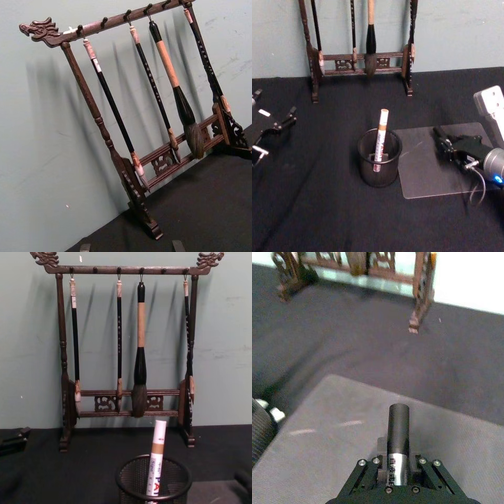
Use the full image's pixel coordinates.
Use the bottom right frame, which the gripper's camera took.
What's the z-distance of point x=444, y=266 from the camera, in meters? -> 0.315 meters
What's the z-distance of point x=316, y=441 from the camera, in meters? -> 0.207 meters
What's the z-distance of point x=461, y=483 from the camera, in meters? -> 0.172 meters
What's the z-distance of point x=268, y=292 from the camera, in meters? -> 0.414 meters
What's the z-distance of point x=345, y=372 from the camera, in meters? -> 0.266 meters
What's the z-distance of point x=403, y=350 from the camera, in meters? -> 0.284 meters
